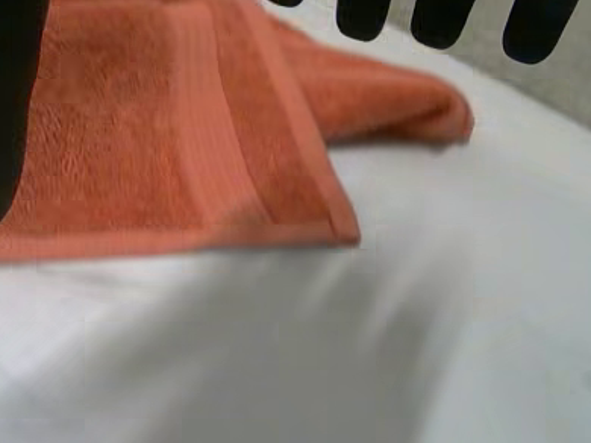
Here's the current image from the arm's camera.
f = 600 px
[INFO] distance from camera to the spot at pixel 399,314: 24 cm
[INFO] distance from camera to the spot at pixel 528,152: 45 cm
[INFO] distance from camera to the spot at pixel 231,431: 17 cm
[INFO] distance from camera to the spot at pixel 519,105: 55 cm
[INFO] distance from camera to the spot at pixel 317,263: 24 cm
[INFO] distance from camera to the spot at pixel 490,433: 21 cm
